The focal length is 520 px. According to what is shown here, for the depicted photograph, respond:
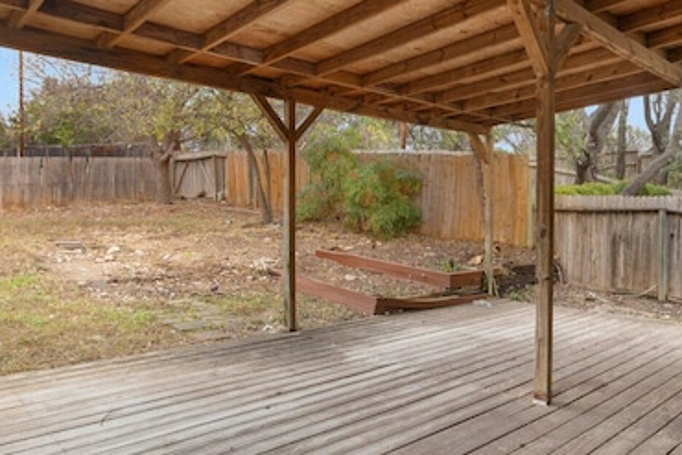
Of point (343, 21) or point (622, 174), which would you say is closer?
point (343, 21)

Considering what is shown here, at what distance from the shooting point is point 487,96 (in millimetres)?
5957

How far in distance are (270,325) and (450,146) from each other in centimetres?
1324

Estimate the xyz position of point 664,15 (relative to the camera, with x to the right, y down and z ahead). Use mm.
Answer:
(2253, -1476, 3449)

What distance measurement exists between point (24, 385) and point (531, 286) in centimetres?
625

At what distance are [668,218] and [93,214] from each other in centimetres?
1249

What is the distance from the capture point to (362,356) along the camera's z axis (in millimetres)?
4177

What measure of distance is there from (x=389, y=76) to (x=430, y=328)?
2503 millimetres

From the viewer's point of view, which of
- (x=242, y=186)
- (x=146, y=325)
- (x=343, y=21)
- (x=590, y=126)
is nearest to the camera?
(x=343, y=21)

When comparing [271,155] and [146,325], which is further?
[271,155]

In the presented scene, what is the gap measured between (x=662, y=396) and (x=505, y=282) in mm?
3990

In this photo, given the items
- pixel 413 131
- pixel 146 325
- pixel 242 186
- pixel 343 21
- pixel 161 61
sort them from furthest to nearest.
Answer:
pixel 413 131 > pixel 242 186 > pixel 146 325 > pixel 161 61 > pixel 343 21

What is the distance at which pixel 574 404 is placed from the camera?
3156 millimetres

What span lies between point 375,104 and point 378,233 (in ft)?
14.2

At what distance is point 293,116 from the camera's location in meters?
5.24

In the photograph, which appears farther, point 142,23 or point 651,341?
point 651,341

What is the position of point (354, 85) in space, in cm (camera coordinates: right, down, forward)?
(15, -142, 509)

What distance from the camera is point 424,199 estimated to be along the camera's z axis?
10.1 m

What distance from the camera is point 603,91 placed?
5.49 meters

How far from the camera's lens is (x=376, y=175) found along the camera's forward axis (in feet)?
32.7

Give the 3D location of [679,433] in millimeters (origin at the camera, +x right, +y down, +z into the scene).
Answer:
(1827, 1109, 2721)

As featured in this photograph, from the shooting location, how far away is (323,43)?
13.4ft

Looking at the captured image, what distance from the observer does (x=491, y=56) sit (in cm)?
457
